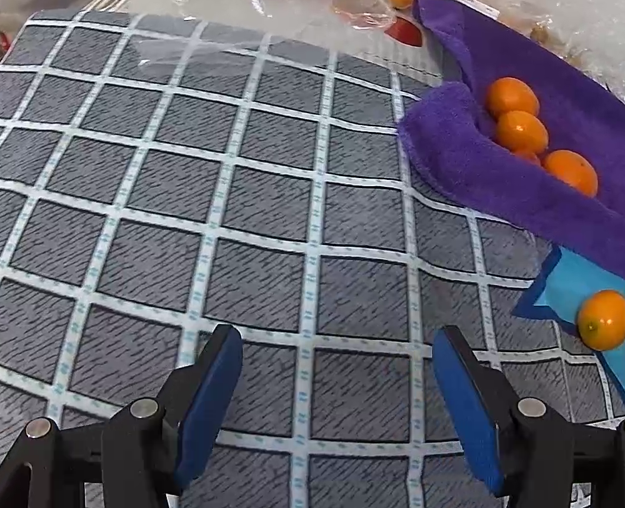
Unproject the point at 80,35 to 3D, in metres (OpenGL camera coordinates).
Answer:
(-0.142, 0.127, -0.173)

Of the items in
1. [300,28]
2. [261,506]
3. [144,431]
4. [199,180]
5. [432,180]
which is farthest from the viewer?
[300,28]

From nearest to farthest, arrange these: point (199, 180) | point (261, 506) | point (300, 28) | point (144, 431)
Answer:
point (144, 431) < point (261, 506) < point (199, 180) < point (300, 28)

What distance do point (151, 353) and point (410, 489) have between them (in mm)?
103

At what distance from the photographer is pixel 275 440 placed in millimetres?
119

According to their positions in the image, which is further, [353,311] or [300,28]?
[300,28]

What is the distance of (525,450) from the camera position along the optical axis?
0.189ft

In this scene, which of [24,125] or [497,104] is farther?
[497,104]

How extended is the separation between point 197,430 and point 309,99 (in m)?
0.18

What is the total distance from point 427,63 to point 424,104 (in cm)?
11.0

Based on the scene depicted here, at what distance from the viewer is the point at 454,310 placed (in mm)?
159

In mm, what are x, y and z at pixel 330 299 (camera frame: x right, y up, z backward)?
(7, -18, -147)

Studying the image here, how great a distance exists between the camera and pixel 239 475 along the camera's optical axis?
0.360ft

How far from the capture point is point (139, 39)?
18.2 cm

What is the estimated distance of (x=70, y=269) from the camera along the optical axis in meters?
0.13

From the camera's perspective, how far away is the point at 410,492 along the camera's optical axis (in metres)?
0.12

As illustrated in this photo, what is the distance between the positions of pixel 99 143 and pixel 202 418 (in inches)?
5.59

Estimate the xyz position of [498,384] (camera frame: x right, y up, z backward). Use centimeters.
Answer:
(4.2, -3.1, -7.7)

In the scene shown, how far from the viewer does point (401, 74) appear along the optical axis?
23.0 cm

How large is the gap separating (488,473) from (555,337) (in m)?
0.13

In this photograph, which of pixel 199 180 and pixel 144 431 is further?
pixel 199 180

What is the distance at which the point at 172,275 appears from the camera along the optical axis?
138 millimetres

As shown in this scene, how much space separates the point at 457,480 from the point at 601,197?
0.23 m
